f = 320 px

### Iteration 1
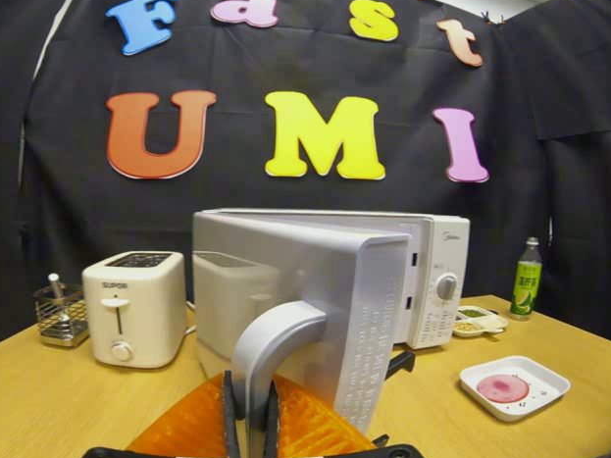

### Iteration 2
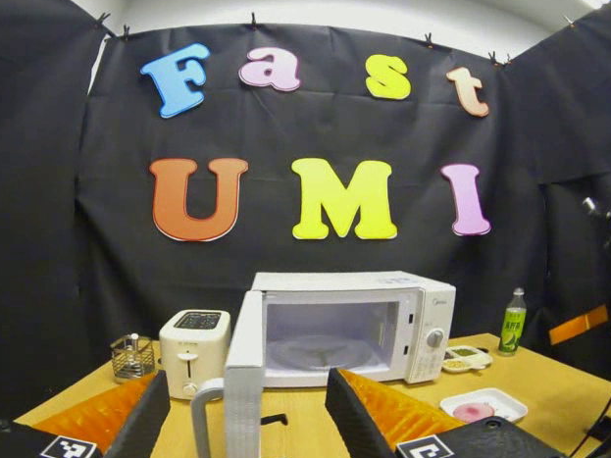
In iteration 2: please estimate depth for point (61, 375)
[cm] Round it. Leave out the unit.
64
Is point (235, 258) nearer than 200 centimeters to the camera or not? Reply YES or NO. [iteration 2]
YES
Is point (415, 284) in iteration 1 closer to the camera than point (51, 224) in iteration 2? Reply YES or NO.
YES
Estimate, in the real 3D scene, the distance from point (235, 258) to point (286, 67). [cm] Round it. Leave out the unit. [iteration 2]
77
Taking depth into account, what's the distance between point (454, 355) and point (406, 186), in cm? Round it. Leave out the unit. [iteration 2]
62
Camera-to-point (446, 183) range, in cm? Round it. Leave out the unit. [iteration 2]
102
